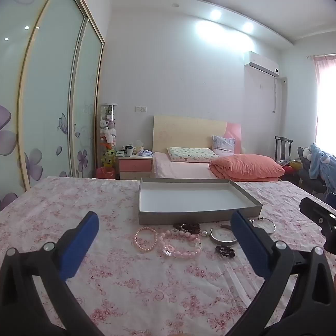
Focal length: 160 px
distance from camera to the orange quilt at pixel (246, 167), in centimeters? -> I'd say 134.5 cm.
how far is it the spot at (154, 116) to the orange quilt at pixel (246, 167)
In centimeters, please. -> It comes to 156.1 cm.
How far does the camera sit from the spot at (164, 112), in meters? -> 2.332 m from the camera.
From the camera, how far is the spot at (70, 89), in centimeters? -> The depth is 124.3 cm.
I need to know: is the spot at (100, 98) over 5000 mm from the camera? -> No
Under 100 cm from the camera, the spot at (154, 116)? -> No
